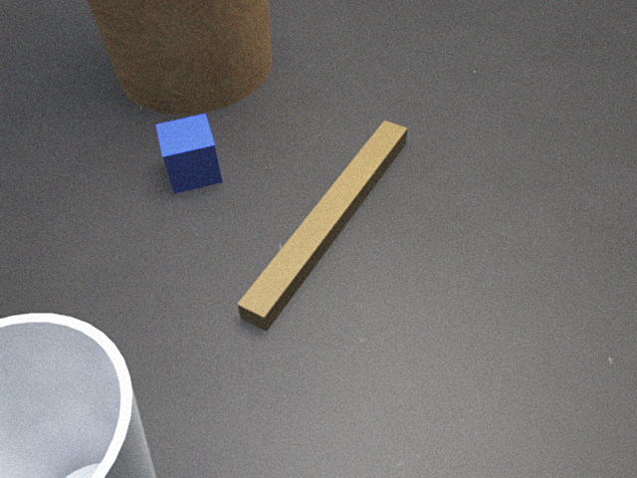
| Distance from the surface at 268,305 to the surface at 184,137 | 12.7 cm |
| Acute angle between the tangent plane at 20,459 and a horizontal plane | 83° |
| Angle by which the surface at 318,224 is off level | 0° |
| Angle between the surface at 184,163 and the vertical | 0° |
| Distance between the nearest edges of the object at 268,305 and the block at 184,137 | 7.0 cm |
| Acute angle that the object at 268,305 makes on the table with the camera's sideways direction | 59° |
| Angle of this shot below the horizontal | 49° |
